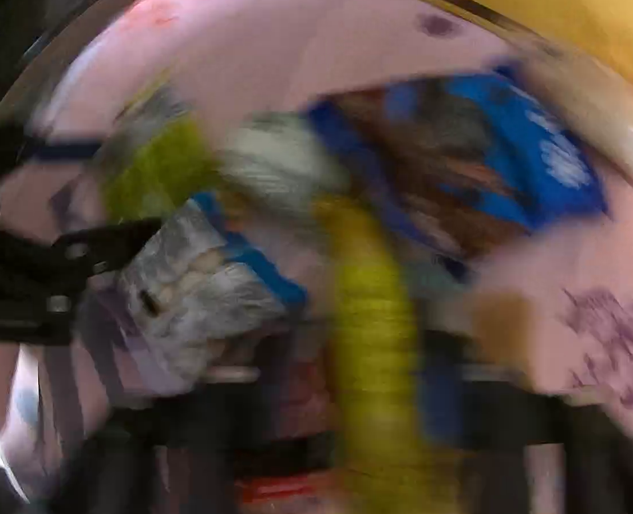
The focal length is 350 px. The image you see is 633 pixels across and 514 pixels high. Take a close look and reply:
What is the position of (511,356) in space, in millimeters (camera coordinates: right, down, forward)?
(72, 40, 115)

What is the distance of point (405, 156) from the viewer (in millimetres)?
116

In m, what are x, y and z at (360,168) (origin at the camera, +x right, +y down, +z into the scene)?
(0.015, -0.031, 0.121)

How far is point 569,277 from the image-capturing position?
0.383 feet

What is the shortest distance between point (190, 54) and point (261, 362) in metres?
0.220

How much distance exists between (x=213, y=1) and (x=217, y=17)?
34mm

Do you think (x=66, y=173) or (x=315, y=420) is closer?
(x=315, y=420)

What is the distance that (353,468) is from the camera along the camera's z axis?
0.085 metres

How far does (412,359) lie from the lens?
0.094m

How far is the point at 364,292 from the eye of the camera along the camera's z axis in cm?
10.7

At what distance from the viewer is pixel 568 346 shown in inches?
4.32

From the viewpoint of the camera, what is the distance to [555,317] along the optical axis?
11.4 centimetres

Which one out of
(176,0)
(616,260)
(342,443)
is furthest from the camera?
(176,0)

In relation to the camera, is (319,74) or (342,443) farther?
(319,74)

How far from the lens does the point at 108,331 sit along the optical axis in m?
0.155

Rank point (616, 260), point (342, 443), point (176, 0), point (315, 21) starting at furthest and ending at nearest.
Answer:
point (176, 0), point (315, 21), point (616, 260), point (342, 443)

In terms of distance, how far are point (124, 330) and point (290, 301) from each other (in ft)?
0.295

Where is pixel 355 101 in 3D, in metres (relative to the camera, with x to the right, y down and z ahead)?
(0.014, -0.058, 0.123)

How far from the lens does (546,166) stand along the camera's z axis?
0.109 m

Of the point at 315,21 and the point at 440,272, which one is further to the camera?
the point at 315,21

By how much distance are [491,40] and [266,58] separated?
0.136 meters

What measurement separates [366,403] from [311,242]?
74mm

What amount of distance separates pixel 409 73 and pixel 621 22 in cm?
12.1
